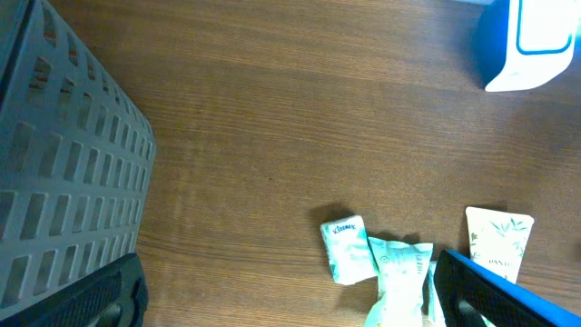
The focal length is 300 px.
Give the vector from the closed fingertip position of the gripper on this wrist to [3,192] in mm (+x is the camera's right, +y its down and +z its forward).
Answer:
(-145, -20, 53)

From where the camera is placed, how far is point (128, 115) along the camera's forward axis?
0.287 meters

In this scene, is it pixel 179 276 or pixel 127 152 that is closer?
pixel 127 152

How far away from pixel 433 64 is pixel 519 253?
0.285m

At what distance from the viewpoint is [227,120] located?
40.8 cm

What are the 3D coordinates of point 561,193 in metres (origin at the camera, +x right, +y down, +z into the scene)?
(0.383, 0.041, 0.414)

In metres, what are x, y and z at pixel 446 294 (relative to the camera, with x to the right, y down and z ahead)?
(0.045, 0.038, 0.085)

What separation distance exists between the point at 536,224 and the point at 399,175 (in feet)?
0.660

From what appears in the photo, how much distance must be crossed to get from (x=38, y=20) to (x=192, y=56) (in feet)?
0.908

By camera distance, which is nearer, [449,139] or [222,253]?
[222,253]

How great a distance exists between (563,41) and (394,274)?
366mm

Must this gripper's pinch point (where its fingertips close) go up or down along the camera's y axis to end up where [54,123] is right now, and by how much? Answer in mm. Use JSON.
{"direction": "up", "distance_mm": 59}

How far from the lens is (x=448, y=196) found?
40.5cm

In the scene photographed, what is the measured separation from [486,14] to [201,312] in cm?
56.4

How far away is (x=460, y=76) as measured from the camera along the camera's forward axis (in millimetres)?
436

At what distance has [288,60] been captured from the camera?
1.403ft

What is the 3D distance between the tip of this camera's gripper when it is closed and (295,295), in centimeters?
30.9

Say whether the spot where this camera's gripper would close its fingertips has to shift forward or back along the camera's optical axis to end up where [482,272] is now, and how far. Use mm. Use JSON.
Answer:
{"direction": "back", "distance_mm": 21}

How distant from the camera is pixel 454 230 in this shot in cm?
39.8

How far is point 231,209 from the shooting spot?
38.8cm

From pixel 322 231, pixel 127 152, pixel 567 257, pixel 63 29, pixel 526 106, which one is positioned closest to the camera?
pixel 63 29

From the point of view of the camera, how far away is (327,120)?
41.5 centimetres

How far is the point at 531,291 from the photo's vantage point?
38.9 cm

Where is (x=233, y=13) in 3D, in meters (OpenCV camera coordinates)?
(-0.086, -0.225, 0.436)

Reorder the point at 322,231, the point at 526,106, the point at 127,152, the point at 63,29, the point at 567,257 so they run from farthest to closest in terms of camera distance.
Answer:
the point at 526,106
the point at 567,257
the point at 322,231
the point at 127,152
the point at 63,29

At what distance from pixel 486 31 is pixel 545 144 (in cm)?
18.6

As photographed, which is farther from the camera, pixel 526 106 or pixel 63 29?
pixel 526 106
